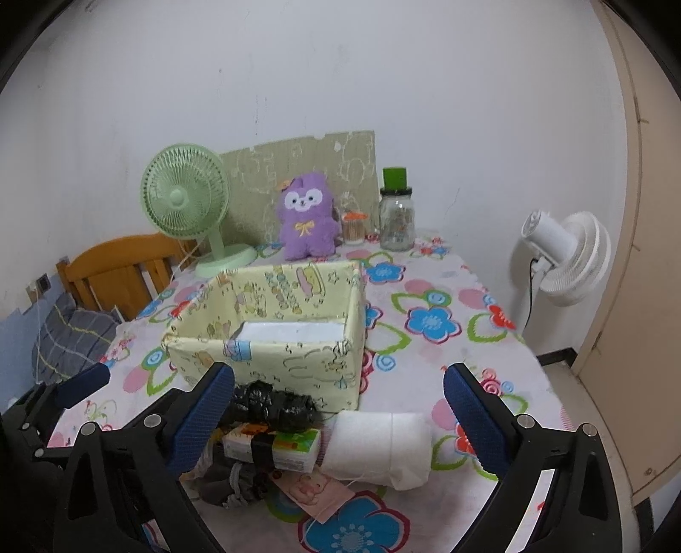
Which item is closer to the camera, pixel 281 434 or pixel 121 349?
pixel 281 434

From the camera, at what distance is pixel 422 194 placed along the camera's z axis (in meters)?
0.639

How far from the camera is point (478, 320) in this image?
1.111ft

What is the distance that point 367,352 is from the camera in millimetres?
316

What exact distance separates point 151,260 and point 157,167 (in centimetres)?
44.1

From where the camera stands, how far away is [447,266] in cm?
49.0

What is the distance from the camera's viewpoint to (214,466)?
0.165m

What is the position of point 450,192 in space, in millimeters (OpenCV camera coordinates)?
(303, -269, 629)

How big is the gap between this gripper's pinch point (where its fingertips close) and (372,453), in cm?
10.8

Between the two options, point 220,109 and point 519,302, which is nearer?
point 220,109

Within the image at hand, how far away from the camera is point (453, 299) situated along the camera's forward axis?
0.391 m

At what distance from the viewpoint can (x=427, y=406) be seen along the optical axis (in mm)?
236

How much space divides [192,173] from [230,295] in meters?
0.281

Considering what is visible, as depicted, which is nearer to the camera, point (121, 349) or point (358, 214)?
point (121, 349)

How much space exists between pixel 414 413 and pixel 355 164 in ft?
1.927

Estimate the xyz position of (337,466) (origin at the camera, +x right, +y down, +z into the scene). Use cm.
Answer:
(-0.1, 13.8, 17.4)

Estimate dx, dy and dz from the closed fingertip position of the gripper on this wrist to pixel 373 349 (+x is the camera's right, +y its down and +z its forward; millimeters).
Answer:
(42, 36, 189)

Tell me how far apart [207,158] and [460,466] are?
60.3 cm

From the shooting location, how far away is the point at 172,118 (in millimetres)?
521

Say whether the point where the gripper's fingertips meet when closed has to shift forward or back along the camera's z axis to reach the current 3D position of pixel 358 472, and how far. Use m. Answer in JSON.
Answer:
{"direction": "forward", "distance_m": 0.039}

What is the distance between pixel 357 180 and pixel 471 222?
34.5 centimetres

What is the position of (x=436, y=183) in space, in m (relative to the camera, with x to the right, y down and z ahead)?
(0.262, -0.286, 0.621)

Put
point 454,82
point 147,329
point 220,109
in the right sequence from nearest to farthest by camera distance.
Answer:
point 147,329
point 454,82
point 220,109

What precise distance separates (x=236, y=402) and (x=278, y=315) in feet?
0.573

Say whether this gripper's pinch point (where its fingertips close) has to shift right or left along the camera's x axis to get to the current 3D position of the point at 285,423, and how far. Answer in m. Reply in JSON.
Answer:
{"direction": "left", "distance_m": 0.044}

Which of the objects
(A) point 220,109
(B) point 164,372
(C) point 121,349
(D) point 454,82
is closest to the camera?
(B) point 164,372

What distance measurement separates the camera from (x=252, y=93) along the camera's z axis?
50.7cm
